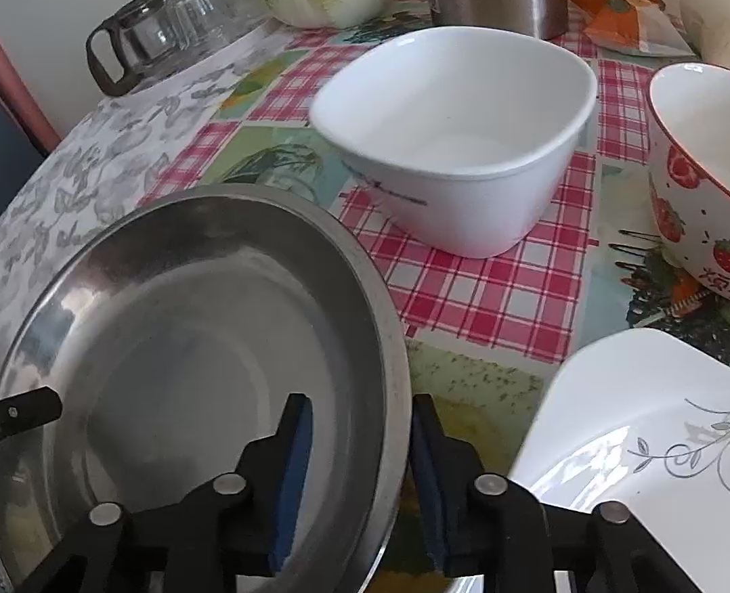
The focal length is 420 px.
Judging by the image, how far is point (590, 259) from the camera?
0.523ft

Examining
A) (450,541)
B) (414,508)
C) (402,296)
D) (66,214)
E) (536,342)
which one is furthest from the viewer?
(66,214)

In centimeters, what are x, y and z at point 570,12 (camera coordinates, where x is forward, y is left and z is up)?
(28.8, -19.5, 26.6)

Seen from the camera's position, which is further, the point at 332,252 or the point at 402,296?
the point at 402,296

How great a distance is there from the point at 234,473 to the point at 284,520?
0.63 inches

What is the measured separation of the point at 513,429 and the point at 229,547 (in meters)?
0.103

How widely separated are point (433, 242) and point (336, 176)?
8.3cm

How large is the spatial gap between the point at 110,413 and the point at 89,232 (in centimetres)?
17.9

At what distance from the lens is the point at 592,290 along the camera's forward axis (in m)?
0.152

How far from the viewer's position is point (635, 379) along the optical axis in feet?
0.344

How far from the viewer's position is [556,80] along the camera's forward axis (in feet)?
0.486

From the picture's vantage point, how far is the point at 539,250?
16.8cm

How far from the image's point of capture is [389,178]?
0.137 m

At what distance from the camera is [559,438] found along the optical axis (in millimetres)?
103

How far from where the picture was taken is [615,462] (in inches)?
4.10

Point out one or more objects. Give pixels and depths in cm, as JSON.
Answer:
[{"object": "white plate", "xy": [686, 497], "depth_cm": 9.5}, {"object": "square bowl", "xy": [462, 138], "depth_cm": 21.1}, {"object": "pan", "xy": [185, 361], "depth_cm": 17.0}]

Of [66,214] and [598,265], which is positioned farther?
[66,214]

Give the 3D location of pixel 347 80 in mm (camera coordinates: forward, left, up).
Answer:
(170, 7, 98)
